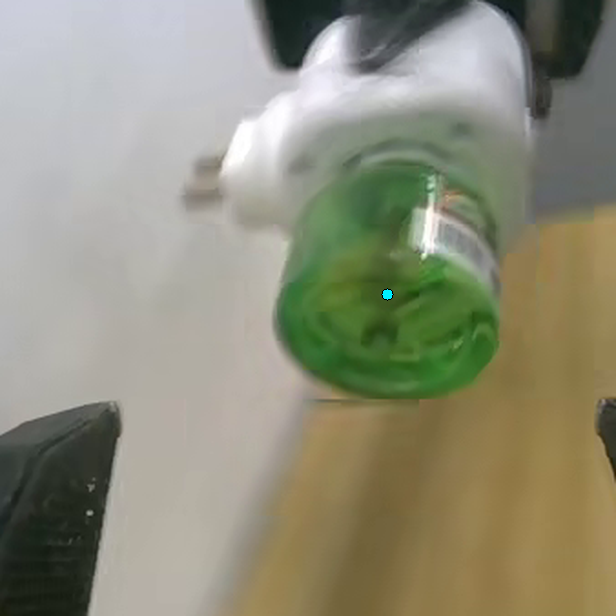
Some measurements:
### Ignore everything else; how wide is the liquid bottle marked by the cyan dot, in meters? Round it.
0.04 m

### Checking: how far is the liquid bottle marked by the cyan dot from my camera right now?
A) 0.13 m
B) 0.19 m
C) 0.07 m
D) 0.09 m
A)

